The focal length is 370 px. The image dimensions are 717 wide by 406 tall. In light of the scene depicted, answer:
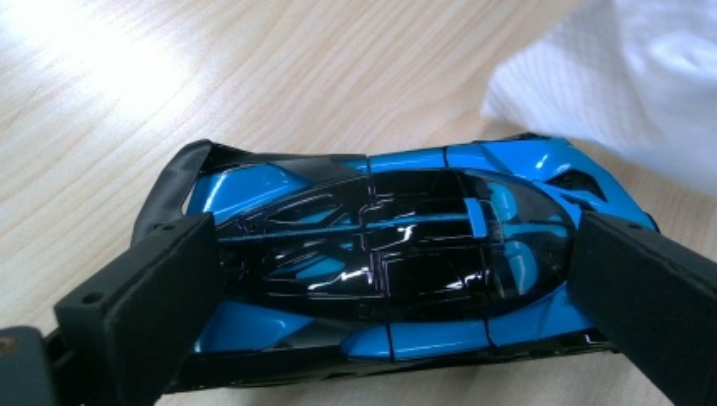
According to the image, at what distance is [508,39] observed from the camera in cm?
18.4

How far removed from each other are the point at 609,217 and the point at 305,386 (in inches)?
3.59

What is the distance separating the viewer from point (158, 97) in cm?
16.6

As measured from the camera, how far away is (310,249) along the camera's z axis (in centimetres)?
8.8

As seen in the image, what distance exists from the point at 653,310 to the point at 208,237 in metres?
0.089

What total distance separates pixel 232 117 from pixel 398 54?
0.084 meters

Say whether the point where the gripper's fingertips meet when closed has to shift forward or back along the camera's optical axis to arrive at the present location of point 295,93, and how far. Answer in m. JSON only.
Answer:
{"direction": "forward", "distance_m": 0.053}

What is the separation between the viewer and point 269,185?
9.7cm

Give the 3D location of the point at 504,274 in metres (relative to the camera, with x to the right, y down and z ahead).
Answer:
(0.035, 0.017, 0.087)

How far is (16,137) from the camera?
6.11 inches

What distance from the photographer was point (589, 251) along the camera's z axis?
81mm

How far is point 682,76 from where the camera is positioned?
0.096 metres

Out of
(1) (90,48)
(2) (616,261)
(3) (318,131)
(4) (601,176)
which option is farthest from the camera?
(1) (90,48)

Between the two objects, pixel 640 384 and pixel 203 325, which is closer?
pixel 203 325

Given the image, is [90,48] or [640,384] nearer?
[640,384]

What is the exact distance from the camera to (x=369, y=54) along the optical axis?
0.586 feet

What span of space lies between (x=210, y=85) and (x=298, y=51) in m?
0.045

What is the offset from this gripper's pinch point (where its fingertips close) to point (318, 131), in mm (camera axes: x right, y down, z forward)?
(-26, -38, 42)

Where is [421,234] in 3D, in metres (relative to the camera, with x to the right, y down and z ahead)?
(0.015, 0.007, 0.088)

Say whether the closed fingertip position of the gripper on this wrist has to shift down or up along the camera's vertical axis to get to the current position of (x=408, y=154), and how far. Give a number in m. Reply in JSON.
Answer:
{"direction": "up", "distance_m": 0.021}

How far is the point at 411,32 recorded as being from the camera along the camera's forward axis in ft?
0.612

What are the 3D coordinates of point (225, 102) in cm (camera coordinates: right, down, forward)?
(-6.0, -4.5, 16.4)

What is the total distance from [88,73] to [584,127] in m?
0.211

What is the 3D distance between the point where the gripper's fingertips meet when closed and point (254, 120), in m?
0.083

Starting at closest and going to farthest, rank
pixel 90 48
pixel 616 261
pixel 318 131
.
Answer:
pixel 616 261, pixel 318 131, pixel 90 48

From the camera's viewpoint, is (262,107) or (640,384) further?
(262,107)

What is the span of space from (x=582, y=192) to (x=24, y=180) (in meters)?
0.198
